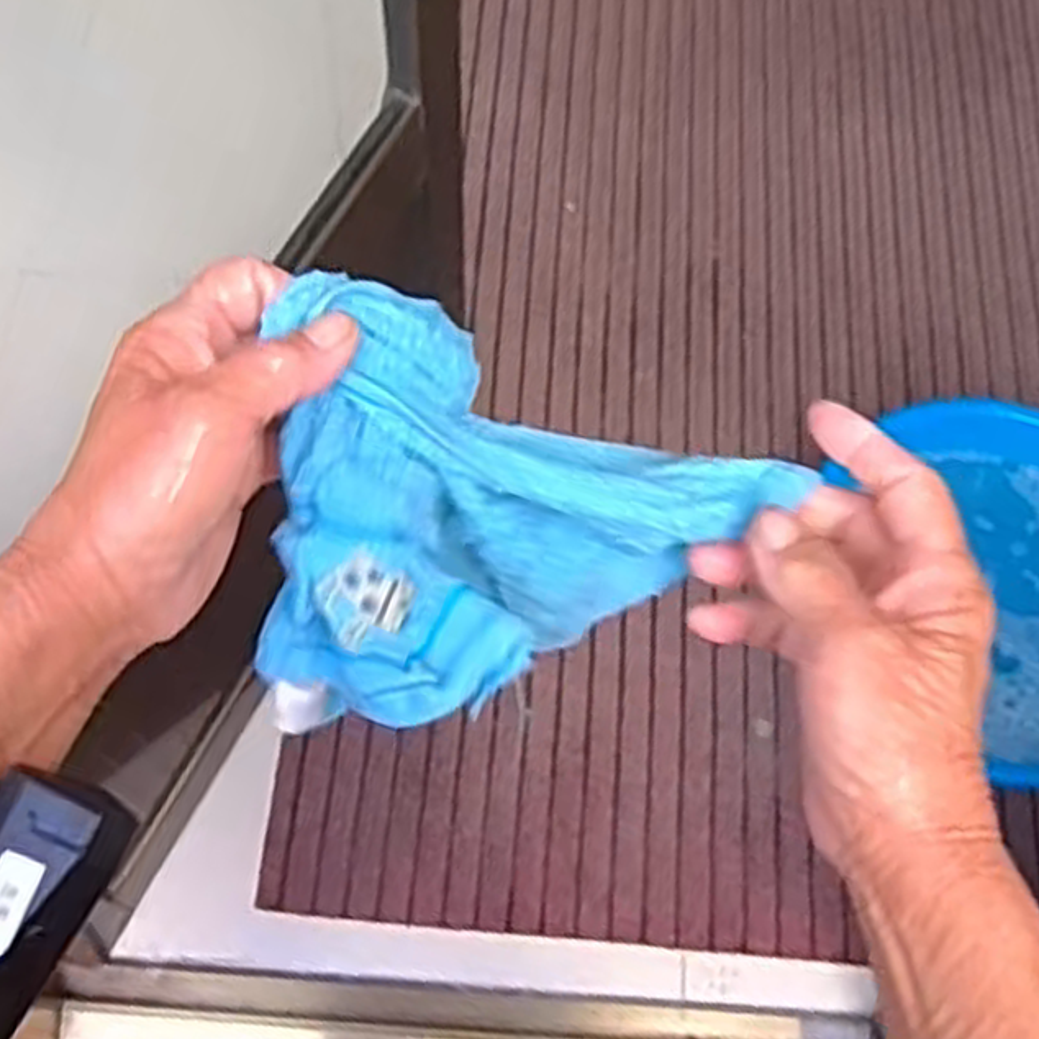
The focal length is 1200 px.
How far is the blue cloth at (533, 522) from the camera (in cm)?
39.6
